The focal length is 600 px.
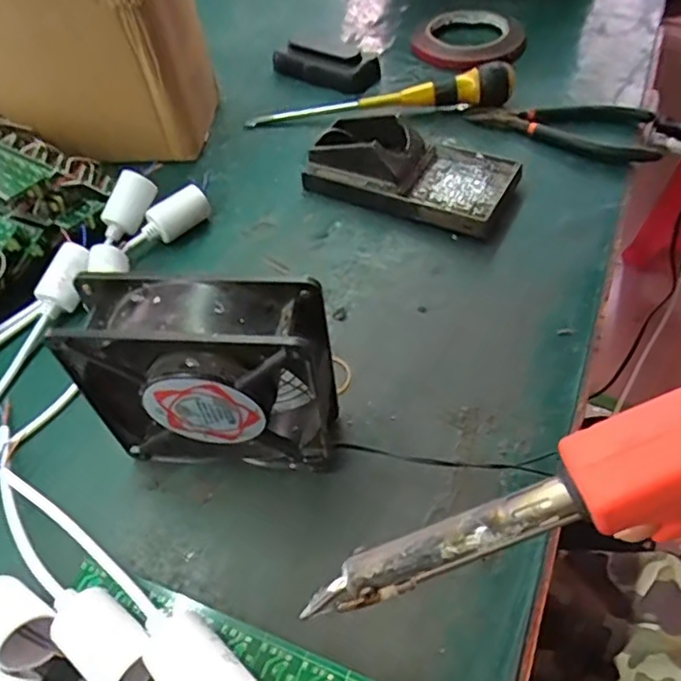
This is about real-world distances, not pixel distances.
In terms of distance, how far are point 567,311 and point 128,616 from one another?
1.034 feet

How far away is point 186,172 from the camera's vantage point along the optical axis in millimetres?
528

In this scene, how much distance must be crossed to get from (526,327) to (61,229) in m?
0.340

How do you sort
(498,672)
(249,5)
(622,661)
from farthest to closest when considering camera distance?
1. (249,5)
2. (622,661)
3. (498,672)

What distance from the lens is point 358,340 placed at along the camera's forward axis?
0.394 m

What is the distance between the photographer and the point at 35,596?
0.280m

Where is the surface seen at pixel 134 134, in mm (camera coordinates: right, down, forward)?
(-176, -177, 510)

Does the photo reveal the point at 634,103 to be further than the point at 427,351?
Yes

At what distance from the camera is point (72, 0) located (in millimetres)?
422

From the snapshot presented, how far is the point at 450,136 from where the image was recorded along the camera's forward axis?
532 millimetres

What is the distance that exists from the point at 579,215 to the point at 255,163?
0.897ft

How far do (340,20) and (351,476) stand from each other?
516 millimetres

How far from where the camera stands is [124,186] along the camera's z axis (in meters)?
0.462

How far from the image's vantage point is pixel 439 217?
1.469 feet

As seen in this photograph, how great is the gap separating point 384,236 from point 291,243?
0.071m

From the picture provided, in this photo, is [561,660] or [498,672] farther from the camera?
[561,660]

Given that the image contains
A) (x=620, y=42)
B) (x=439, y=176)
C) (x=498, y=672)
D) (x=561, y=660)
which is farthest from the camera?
(x=620, y=42)

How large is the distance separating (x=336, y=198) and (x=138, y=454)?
0.830 feet

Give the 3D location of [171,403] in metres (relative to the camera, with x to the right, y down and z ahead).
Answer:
(-0.084, 0.031, 0.295)

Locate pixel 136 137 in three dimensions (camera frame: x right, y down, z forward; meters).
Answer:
(-0.175, -0.175, 0.512)

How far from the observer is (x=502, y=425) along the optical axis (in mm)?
349

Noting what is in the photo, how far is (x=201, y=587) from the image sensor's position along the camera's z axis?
30.4 cm
